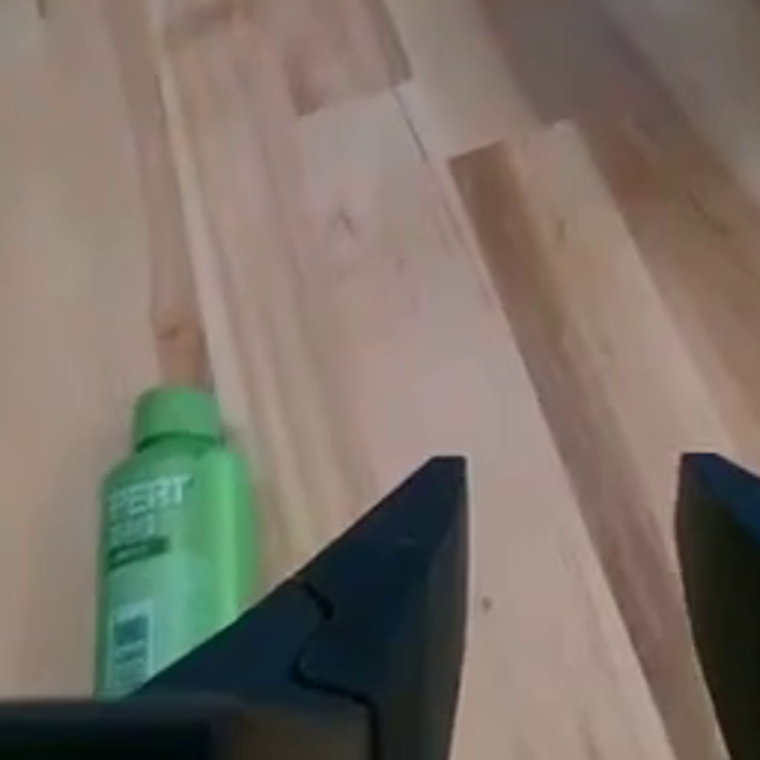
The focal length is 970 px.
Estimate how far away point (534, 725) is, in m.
0.23
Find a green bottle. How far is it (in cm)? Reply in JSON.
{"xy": [174, 499], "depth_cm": 23.8}
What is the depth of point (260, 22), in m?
0.36
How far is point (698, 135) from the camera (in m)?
0.31
